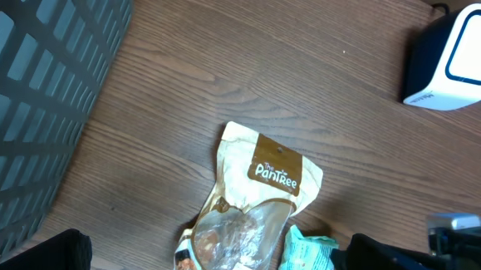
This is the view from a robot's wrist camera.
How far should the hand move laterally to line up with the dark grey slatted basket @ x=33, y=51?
Left: 11.3 centimetres
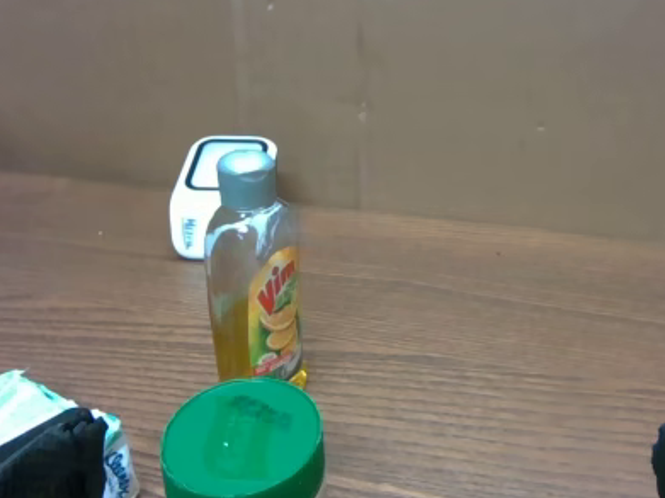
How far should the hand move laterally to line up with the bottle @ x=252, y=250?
Left: 7.8 centimetres
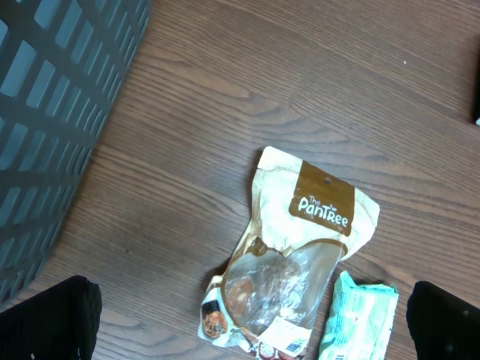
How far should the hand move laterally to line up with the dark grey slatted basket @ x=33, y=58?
Left: 11.2 centimetres
